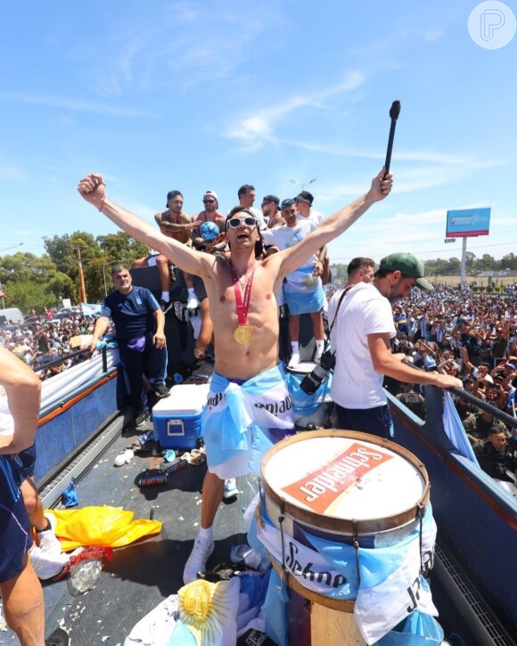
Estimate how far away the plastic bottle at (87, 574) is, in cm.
236.5
